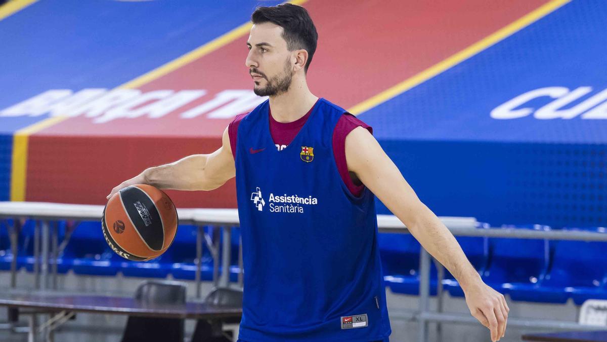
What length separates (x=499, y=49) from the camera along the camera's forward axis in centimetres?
1377

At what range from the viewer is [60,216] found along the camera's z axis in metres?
13.2

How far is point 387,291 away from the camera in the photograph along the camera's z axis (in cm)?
1284

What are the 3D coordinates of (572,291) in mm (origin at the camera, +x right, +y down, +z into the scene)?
(1929, 862, 11658)

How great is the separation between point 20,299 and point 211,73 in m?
5.77

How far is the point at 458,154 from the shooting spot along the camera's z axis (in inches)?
507

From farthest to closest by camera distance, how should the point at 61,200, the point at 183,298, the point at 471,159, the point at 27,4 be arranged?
the point at 27,4, the point at 61,200, the point at 471,159, the point at 183,298

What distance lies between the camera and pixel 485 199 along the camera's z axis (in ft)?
41.8

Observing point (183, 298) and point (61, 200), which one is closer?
point (183, 298)

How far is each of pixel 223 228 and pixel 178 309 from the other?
3.98 m

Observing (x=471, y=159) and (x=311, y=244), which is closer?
(x=311, y=244)

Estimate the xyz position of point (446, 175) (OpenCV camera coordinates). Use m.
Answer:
(1.13, 0.03, 12.92)

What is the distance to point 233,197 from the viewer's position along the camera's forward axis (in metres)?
14.1

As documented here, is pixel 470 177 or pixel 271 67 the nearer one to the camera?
pixel 271 67

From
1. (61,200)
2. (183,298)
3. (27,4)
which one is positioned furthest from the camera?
(27,4)

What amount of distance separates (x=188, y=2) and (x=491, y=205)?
5298 millimetres

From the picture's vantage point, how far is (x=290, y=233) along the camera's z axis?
465 centimetres

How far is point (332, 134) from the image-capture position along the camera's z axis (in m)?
4.58

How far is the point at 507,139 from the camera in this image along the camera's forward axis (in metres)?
12.5

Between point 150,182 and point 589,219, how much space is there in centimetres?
696

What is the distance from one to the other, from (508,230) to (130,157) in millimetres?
4707

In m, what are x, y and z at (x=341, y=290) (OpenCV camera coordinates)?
(0.11, 0.34, 4.64)

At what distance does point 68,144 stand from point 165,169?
956 centimetres
